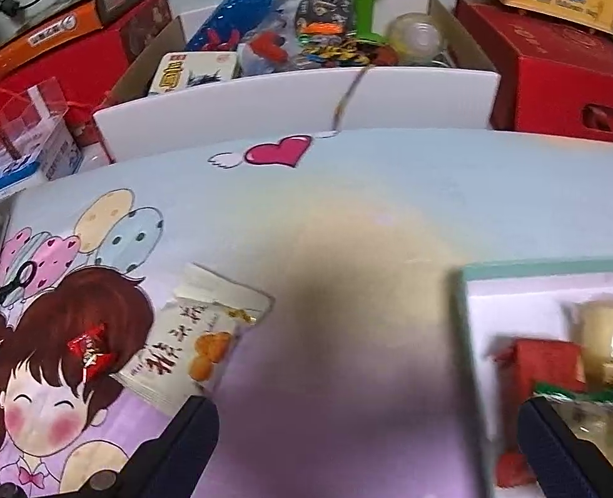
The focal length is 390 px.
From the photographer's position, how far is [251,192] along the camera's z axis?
0.947ft

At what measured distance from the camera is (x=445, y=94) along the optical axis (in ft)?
1.08

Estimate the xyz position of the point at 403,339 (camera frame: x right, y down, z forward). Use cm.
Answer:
(5.4, 5.1, 20.6)

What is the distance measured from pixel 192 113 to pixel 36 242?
0.19 metres

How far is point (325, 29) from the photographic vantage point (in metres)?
0.47

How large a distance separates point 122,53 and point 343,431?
1.598 feet

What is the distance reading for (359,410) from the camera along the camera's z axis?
0.608ft

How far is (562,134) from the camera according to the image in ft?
1.19

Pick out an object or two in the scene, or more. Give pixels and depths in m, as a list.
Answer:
- red box [586,84]: 0.328 m
- cartoon-printed tablecloth [342,252]: 0.246 m
- white box [304,96]: 0.340 m
- white tray [498,290]: 0.210 m
- red packet [539,371]: 0.158 m
- white snack packet [198,346]: 0.200 m

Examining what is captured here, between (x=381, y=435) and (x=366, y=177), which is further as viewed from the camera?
(x=366, y=177)

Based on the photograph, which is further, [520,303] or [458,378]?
[520,303]

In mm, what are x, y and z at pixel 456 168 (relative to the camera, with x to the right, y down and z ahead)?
(118, -67, 287)

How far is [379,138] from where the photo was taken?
1.040ft

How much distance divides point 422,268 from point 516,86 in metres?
0.27

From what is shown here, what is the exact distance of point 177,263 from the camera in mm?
256

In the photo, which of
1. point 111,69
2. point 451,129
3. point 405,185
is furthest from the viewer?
point 111,69

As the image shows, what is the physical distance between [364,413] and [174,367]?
10.5 centimetres

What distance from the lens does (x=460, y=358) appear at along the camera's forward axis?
0.639 feet
